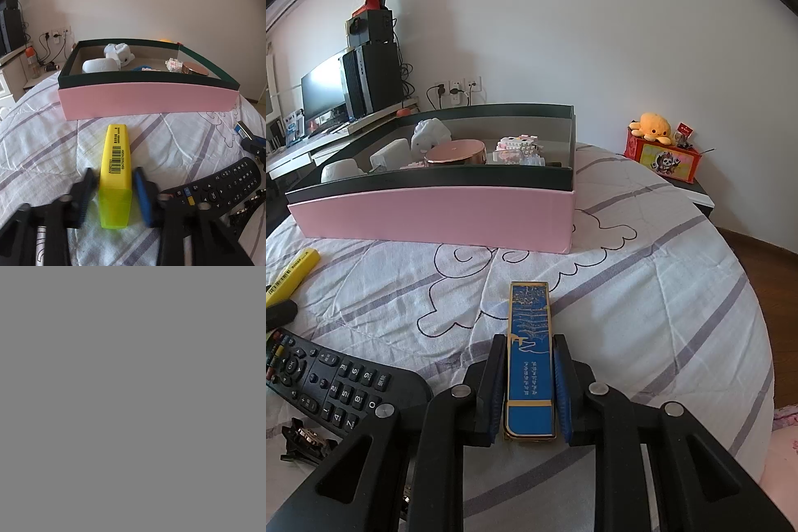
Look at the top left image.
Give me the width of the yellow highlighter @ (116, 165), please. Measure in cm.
Approximately 2.4 centimetres.
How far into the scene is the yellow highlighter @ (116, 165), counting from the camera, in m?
Close to 0.108 metres.
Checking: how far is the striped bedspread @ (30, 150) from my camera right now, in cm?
Somewhere near 13.3 centimetres.
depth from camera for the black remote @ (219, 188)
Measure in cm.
The camera is 9.2 centimetres from the black remote @ (219, 188).
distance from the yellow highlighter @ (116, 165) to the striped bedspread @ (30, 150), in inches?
They're about 3.8 inches apart.
